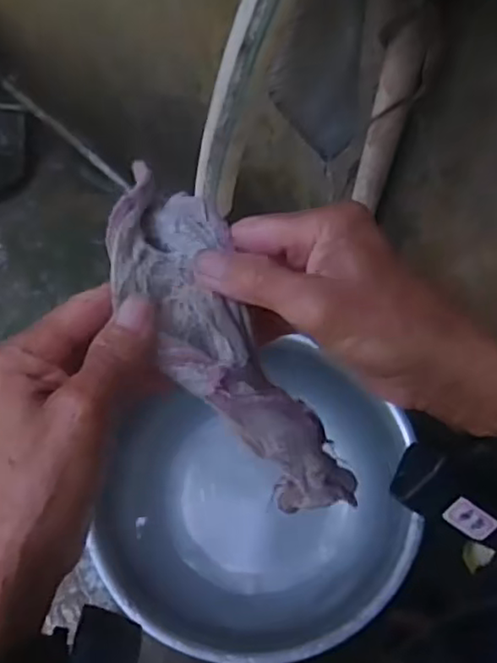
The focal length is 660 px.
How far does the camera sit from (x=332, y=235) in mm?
306

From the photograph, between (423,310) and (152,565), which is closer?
(423,310)

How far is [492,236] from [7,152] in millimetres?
951

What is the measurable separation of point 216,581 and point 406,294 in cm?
56.1

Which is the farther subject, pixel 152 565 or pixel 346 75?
pixel 152 565

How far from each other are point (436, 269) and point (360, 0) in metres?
0.293

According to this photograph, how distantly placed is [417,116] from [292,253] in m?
0.222

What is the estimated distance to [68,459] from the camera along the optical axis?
26.3 centimetres

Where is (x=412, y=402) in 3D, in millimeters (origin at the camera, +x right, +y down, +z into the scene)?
(79, 35, 322)

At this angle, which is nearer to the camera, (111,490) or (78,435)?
(78,435)

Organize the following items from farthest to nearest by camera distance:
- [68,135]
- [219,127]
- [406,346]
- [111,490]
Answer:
[68,135], [111,490], [219,127], [406,346]

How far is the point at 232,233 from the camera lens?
0.331 metres

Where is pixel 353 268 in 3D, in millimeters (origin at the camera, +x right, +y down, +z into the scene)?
(47, -28, 299)

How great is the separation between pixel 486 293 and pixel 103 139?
2.277ft

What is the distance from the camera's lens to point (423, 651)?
0.745 metres

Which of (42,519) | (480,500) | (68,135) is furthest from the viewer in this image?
(68,135)

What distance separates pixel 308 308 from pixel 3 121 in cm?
110.2

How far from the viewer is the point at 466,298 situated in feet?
1.993

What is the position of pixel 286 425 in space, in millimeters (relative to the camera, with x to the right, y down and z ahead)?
(19, 48, 335)

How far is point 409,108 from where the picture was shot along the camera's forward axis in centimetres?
48.3

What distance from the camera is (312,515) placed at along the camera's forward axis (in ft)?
2.538

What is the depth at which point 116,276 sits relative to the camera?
1.005 feet

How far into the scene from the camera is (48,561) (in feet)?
0.891
